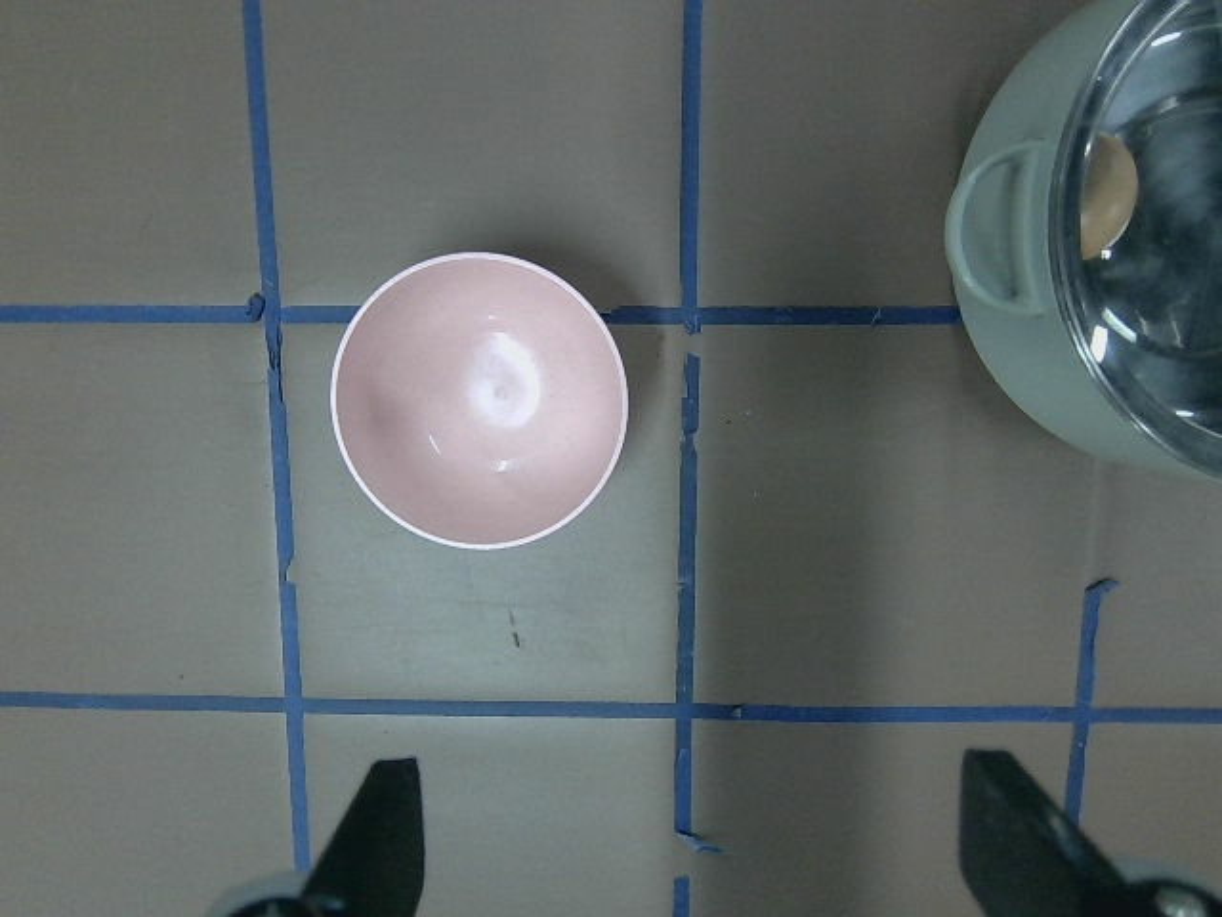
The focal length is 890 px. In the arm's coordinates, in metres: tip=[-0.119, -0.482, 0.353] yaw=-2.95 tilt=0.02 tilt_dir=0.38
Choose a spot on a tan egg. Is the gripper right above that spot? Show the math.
Tan egg: pixel (1110, 195)
Where the gripper would land: (654, 487)
Gap right in the image ≈ 0.213 m
Gap up in the image ≈ 0.146 m
Image right, in the arm's axes = (cos(yaw), sin(yaw)) = (cos(-2.95), sin(-2.95)) = (-0.982, -0.190)
Image up, in the arm's axes = (-sin(yaw), cos(yaw)) = (0.190, -0.982)
Move = gap right * image right + gap up * image up = 0.213 * (-0.982, -0.190) + 0.146 * (0.190, -0.982) = (-0.181, -0.184) m
Goal = tip + move = (-0.119, -0.482) + (-0.181, -0.184) = (-0.300, -0.666) m
Distance to move = sqrt((-0.181)^2 + (-0.184)^2) = 0.258 m
Lined up (within 0.02 m)? 0.258 >= 0.02, so no
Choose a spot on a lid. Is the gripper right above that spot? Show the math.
Lid: pixel (1135, 224)
Where the gripper would land: (654, 487)
Gap right in the image ≈ 0.242 m
Gap up in the image ≈ 0.138 m
Image right, in the arm's axes = (cos(yaw), sin(yaw)) = (cos(-2.95), sin(-2.95)) = (-0.982, -0.190)
Image up, in the arm's axes = (-sin(yaw), cos(yaw)) = (0.190, -0.982)
Move = gap right * image right + gap up * image up = 0.242 * (-0.982, -0.190) + 0.138 * (0.190, -0.982) = (-0.211, -0.181) m
Goal = tip + move = (-0.119, -0.482) + (-0.211, -0.181) = (-0.330, -0.663) m
Distance to move = sqrt((-0.211)^2 + (-0.181)^2) = 0.278 m
Lined up (within 0.02 m)? 0.278 >= 0.02, so no
